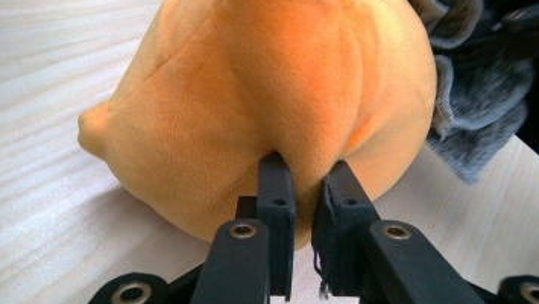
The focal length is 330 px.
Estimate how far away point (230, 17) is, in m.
0.094
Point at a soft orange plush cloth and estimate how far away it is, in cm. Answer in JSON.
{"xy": [284, 67], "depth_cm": 8.3}
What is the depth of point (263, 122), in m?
0.092
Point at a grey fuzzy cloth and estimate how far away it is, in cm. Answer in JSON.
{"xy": [480, 107], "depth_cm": 15.9}
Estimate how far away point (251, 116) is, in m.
0.092
